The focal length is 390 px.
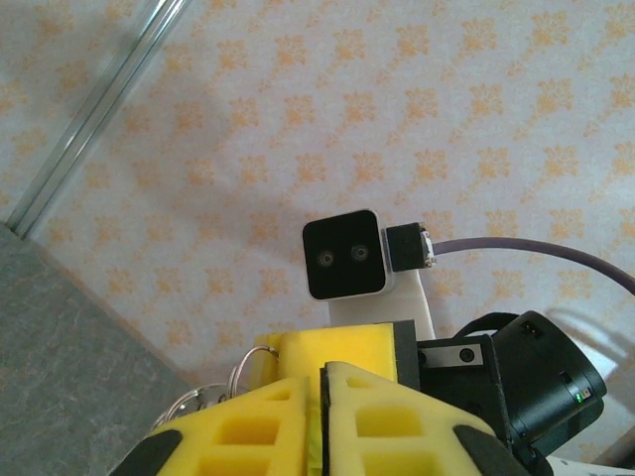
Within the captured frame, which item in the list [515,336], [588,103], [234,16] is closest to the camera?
[515,336]

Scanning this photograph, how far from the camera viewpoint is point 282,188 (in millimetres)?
641

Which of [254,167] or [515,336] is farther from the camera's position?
[254,167]

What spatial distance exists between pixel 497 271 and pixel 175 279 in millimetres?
536

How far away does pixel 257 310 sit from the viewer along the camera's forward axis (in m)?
0.668

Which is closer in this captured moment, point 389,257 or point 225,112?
point 389,257

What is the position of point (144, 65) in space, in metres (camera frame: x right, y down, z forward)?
(-0.278, -0.286, 0.640)

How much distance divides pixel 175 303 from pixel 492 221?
1.796 ft

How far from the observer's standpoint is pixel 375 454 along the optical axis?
2.21 inches

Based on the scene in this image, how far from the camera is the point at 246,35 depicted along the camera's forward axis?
619 mm

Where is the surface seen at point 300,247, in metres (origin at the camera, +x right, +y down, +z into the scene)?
(-0.021, 0.014, 0.648)

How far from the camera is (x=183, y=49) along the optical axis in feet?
2.081

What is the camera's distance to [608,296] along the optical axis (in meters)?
0.589

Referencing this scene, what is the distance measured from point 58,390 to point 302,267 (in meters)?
0.372

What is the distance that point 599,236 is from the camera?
1.908 ft

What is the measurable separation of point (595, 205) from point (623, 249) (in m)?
0.078

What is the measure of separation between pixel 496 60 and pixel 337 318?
54.0cm

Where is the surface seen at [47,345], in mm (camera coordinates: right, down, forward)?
(-360, 145, 523)

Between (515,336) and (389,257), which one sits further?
(515,336)

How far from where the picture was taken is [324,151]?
625mm

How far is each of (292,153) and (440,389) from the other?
0.518 meters

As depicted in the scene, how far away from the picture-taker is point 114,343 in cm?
61.2

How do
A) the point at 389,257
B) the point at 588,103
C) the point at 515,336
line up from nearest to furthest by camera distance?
the point at 389,257 < the point at 515,336 < the point at 588,103
